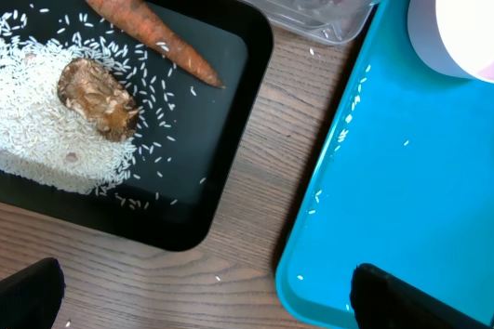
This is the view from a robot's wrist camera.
Straight-line range from the fingertips to the carrot: 7.7 in.
With respect to the fingers, the teal tray @ (403, 209) is located on the right.
The forward distance from the fingertips along the gripper's axis to the teal tray @ (403, 209) is 6.5 in.
